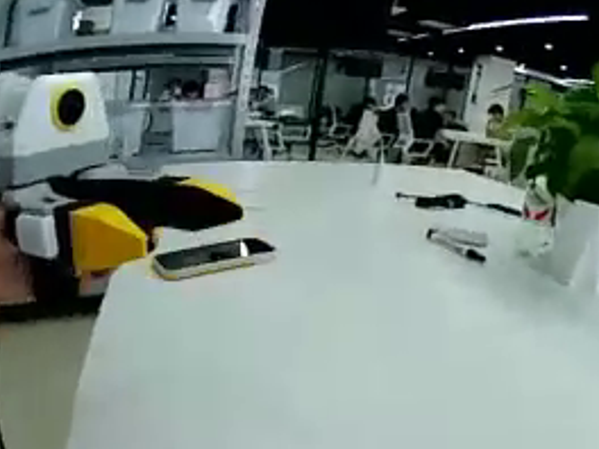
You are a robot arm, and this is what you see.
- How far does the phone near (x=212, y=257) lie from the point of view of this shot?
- ~62.1 cm
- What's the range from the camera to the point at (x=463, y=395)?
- ~33.9 cm
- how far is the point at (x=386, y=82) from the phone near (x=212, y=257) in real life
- ~572.5 cm
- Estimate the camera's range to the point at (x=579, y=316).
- ~49.1 cm
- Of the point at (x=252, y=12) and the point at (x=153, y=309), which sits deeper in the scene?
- the point at (x=252, y=12)
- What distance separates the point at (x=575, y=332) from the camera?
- ~44.7 cm
